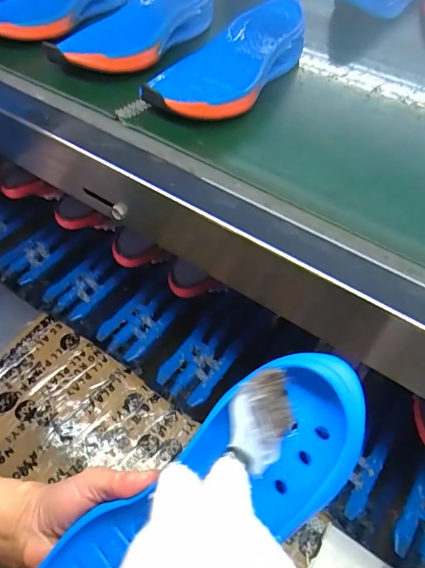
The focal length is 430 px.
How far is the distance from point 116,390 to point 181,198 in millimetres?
390

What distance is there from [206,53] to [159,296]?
1.365 ft

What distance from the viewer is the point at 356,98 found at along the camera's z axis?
1.606 ft

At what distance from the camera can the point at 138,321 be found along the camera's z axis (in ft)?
2.51

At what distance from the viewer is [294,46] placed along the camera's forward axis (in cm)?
49.9

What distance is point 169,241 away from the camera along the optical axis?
0.72m

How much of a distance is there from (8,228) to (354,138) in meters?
0.72

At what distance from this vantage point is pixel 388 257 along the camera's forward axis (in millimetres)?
351

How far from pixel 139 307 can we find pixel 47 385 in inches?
8.12

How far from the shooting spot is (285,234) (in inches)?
14.05

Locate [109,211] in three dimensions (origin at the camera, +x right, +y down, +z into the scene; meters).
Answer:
(-0.111, -0.077, 0.463)

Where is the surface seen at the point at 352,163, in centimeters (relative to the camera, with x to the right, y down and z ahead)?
(13.3, -11.4, 42.3)

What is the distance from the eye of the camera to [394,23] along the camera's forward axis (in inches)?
23.31

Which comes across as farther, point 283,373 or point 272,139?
point 272,139

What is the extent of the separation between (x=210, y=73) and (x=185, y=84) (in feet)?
0.11

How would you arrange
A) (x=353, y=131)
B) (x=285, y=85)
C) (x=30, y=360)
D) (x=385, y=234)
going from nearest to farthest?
(x=385, y=234) < (x=353, y=131) < (x=285, y=85) < (x=30, y=360)

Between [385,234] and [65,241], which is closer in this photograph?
[385,234]

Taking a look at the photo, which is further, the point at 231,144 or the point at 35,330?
the point at 35,330

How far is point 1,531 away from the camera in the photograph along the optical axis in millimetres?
280

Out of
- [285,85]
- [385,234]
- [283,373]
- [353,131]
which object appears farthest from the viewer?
[285,85]

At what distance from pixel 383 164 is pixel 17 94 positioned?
392 mm

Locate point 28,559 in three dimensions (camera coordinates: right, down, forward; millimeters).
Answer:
(-123, 185, 272)

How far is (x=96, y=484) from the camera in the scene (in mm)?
267
